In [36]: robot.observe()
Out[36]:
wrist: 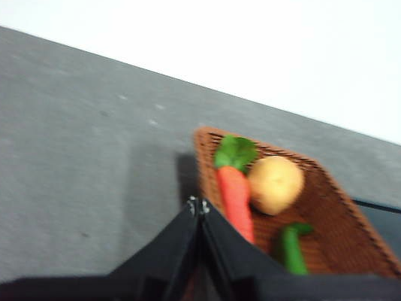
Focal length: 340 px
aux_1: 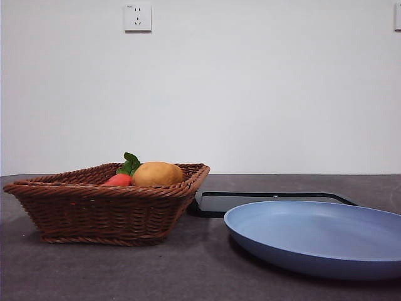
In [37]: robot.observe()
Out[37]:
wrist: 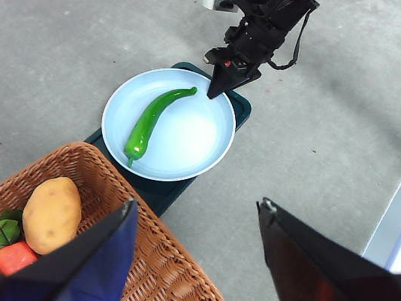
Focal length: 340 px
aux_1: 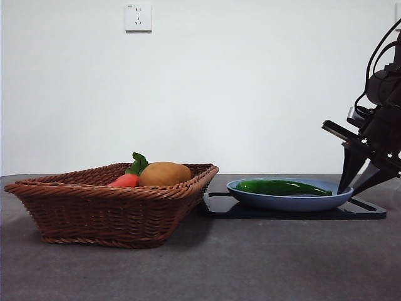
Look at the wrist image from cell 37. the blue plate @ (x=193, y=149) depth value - 20.4 inches
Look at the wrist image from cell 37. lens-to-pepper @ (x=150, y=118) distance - 20.4 inches
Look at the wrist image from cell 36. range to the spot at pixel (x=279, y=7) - 28.0 inches
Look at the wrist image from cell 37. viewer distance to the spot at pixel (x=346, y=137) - 21.6 inches
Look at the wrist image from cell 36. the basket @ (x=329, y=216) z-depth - 16.7 inches
